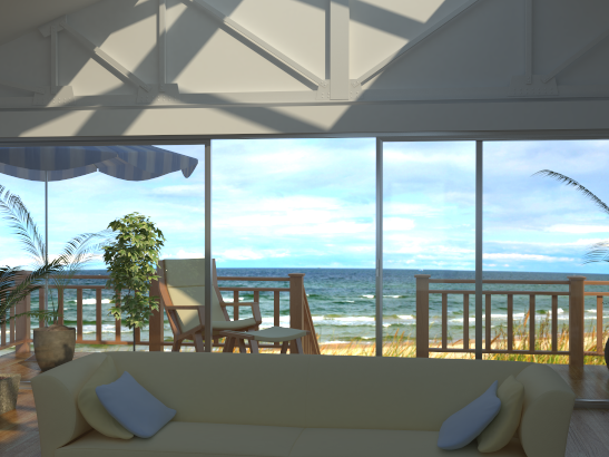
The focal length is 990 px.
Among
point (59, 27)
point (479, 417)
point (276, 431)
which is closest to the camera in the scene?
point (479, 417)

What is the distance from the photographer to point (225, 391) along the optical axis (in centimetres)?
503

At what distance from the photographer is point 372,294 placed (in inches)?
552

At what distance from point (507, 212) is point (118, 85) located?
3123 millimetres

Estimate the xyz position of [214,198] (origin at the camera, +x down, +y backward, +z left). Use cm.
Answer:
(-42, -1396, 128)

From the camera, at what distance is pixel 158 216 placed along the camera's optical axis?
25.2ft

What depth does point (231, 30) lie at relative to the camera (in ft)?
24.8

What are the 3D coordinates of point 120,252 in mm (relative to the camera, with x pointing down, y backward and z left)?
(165, -6778, 1271)

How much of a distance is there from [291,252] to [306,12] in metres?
6.88

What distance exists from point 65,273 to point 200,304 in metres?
1.13

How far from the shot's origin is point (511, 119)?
284 inches

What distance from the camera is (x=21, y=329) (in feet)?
25.7

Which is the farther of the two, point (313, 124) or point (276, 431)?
point (313, 124)

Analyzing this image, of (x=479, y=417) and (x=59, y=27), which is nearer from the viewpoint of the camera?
(x=479, y=417)

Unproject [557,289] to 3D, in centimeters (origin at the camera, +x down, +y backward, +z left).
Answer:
(44, -725, -183)

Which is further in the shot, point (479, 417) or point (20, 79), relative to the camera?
point (20, 79)

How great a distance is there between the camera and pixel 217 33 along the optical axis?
7.57 meters

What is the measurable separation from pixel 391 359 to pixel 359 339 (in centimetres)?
902

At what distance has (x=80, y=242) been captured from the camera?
775 centimetres

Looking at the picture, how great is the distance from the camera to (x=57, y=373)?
4.58m

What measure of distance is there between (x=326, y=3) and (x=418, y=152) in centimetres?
132

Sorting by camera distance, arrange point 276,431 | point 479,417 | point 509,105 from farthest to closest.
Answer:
point 509,105
point 276,431
point 479,417

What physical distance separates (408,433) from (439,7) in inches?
148
